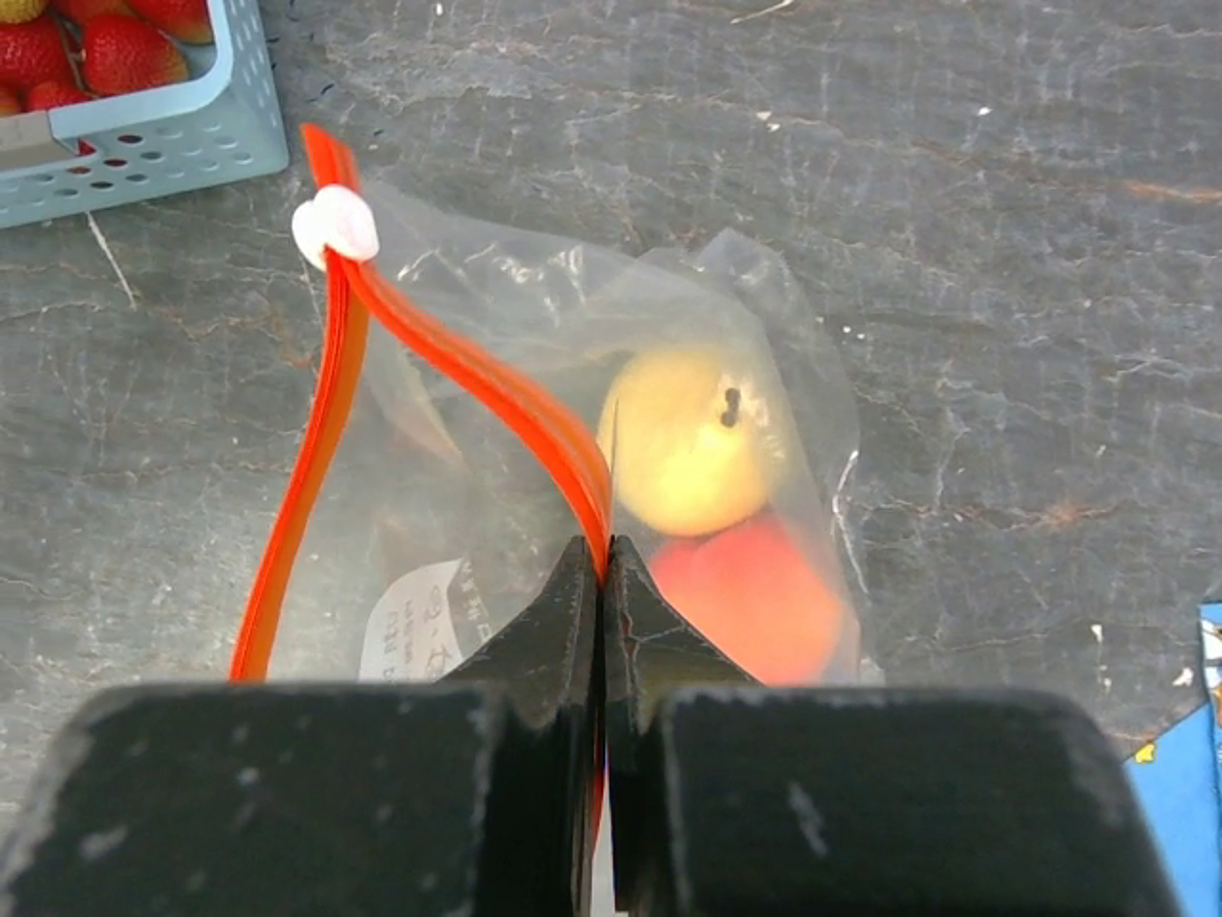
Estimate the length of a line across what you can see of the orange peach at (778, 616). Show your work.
Actual size ≈ 7.7 cm
Opposite edges: (703, 541), (825, 663)
Apparent size = sqrt((825 - 703)^2 + (663 - 541)^2) = 173 px
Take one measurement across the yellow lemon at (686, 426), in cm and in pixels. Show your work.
Actual size ≈ 8.4 cm
Opposite edges: (667, 349), (713, 530)
Apparent size = sqrt((713 - 667)^2 + (530 - 349)^2) = 187 px
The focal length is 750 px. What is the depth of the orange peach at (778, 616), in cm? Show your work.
Distance = focal length * actual size / apparent size = 750 * 7.7 / 173 = 33.4 cm
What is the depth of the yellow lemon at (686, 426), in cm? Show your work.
Distance = focal length * actual size / apparent size = 750 * 8.4 / 187 = 33.7 cm
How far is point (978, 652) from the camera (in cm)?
34.4
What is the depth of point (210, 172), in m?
0.320
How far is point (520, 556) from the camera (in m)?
0.334
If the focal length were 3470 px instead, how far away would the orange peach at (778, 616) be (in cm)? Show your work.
Distance = focal length * actual size / apparent size = 3470 * 7.7 / 173 = 154.4 cm
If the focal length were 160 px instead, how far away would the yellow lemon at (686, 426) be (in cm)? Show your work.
Distance = focal length * actual size / apparent size = 160 * 8.4 / 187 = 7.2 cm
